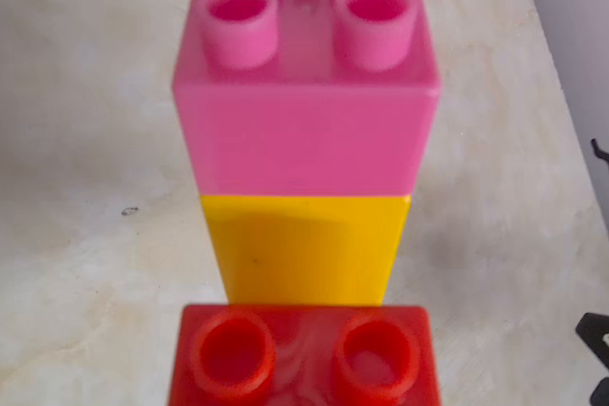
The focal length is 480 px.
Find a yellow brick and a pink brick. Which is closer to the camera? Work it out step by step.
Yellow brick: pixel (307, 257), depth ≈ 8.3 cm
Pink brick: pixel (307, 124), depth ≈ 6.1 cm
Depths: 6.1 < 8.3
Closer: pink brick
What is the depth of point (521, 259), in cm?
44.3
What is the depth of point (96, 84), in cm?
22.5
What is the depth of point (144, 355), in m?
0.213
